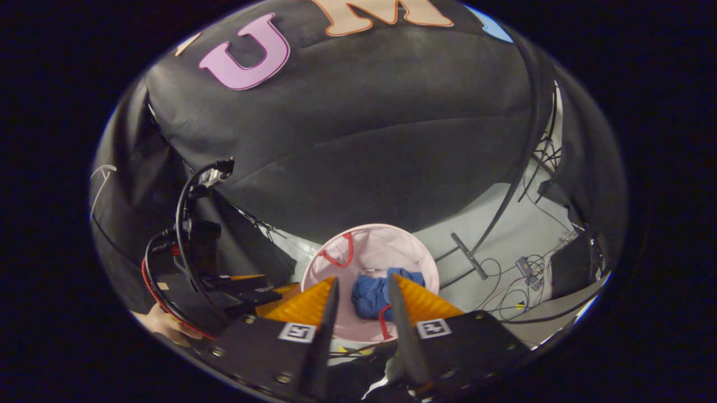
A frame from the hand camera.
Estimate, in the real 3D scene, the distance from the point at <386, 220> to the dark bar @ <468, 256>. Tell me briefly.

From the point at <386, 220> to the dark bar @ <468, 256> it is 481 millimetres.

Measure how far the point at <266, 181> and the point at <468, 160> are from each other. Tell me briefly.

The Euclidean distance from the point at <266, 181> to the point at <468, 160> measures 746 millimetres.

How distant is the point at <430, 84> from the point at <423, 230>? Tell me briefly.

Going straight from the point at <423, 230> to the point at <430, 84> covers 832 millimetres.

